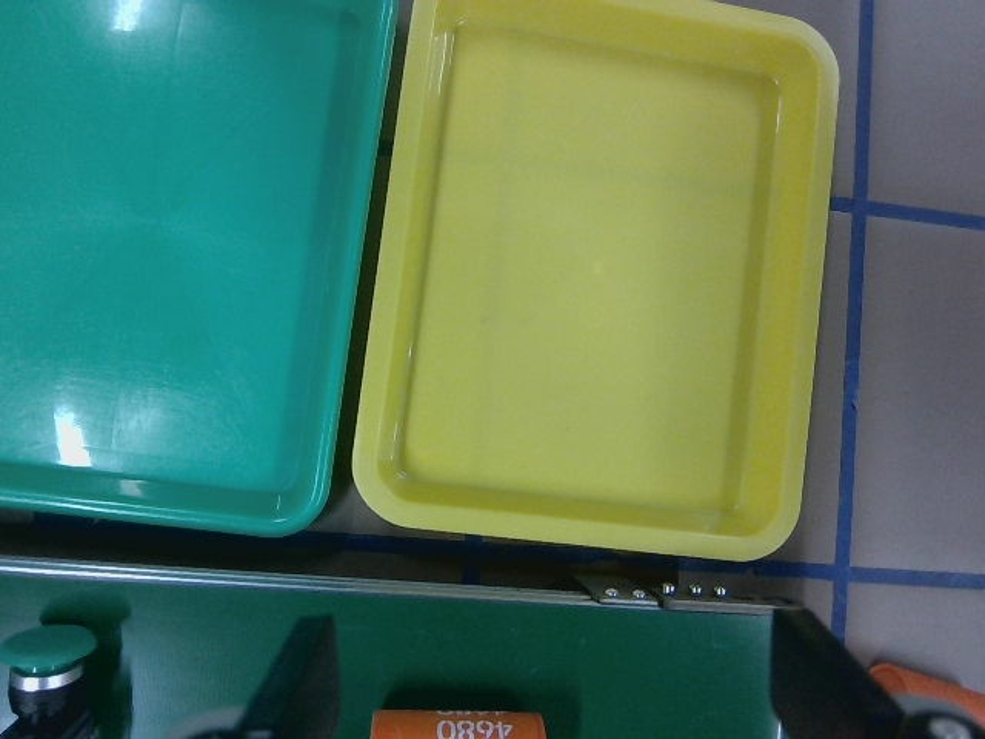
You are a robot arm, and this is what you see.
Prompt: How far are you from the yellow tray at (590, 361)? Measure from the fingertips. In meters, please.
Response: It's 0.291 m.

Prompt: Could you tell me the side and height adjustment to line the gripper up with the green-capped button, in meters?
Response: The offset is 0.218 m left and 0.089 m down.

Prompt: How far away along the pointing direction is the green-capped button from the gripper fingertips, in meters?
Response: Looks like 0.157 m.

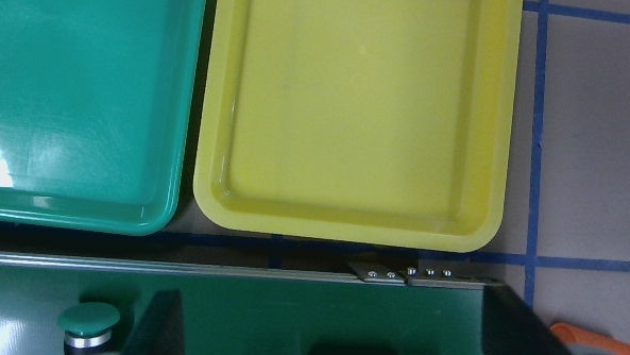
Prompt: How far are you from the green-capped button? Measure from the fingertips. In meters, please.
Response: It's 0.248 m.

Prompt: Could you tell me the side and height adjustment to line the gripper up with the yellow tray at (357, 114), in meters?
Response: The offset is 0.045 m right and 0.032 m up.

Prompt: How far away along the pointing direction is the yellow tray from the gripper fingertips, in meters?
Response: Looks like 0.286 m.

